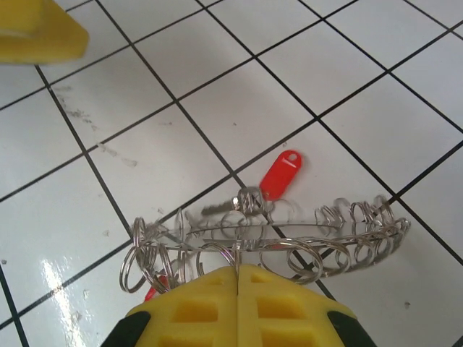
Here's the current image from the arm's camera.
Q: How far does the red key tag near (286,165) extend at its longest, in inches?
A: 2.1 in
Q: Planning a pinch grasp on the red key tag near (286,165): how wide is it, in inches?
A: 0.8 in
Q: Tell me the distance between the camera and the red key tag near (286,165). [inches]
A: 9.7 in
